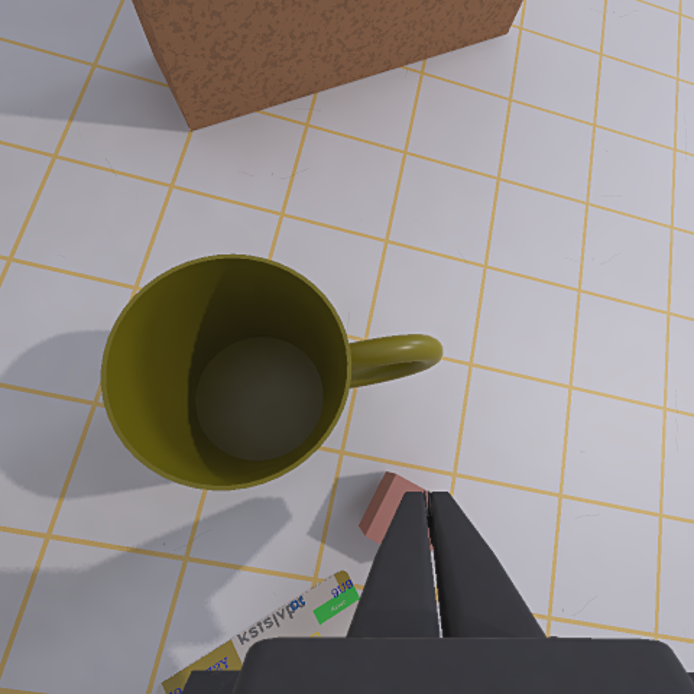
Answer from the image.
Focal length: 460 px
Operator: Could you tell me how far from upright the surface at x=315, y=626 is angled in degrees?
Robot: 90
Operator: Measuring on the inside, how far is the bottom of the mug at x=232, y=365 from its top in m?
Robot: 0.081
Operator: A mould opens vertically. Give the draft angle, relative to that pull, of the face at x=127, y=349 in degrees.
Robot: 1
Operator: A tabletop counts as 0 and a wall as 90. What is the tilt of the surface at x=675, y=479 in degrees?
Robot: 0
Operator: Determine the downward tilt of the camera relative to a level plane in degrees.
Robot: 77
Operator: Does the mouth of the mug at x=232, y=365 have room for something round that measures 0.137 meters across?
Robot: No
